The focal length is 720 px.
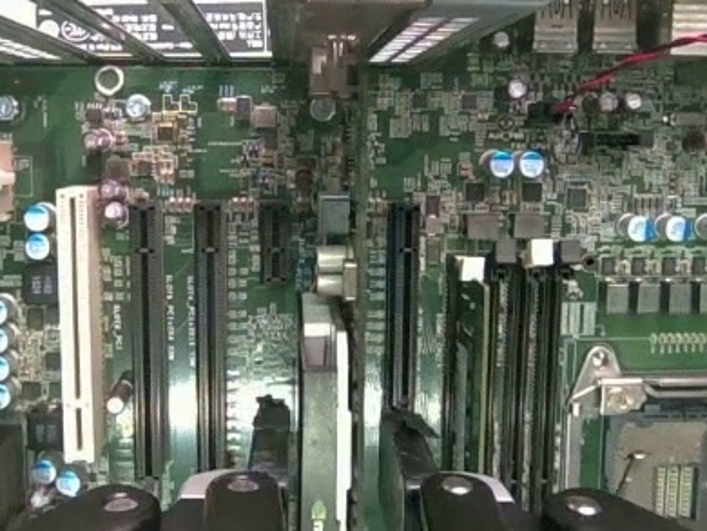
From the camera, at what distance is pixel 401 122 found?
0.227 metres

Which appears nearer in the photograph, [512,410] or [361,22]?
[361,22]

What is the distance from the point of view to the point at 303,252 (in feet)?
0.757

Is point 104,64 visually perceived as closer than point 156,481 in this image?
Yes

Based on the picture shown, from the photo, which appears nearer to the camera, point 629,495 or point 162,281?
point 162,281

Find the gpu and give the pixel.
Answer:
(323, 417)

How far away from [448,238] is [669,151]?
0.078 meters

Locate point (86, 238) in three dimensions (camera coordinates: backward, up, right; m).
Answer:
(-0.213, 0.008, -0.082)

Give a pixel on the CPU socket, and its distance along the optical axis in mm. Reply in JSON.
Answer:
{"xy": [675, 446], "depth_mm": 253}

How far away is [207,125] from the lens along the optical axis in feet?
0.725

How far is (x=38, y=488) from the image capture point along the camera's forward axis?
23.0 cm

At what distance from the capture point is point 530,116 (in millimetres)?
230

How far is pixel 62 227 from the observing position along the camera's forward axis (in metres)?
0.211

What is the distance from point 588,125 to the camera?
9.12 inches

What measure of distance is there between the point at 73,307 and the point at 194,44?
9.1 cm

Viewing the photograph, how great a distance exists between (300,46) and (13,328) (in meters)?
0.129

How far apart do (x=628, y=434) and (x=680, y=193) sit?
0.082m

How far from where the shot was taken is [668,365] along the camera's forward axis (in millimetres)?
249

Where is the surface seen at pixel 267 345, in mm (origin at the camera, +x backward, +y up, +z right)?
(-235, -26, -28)
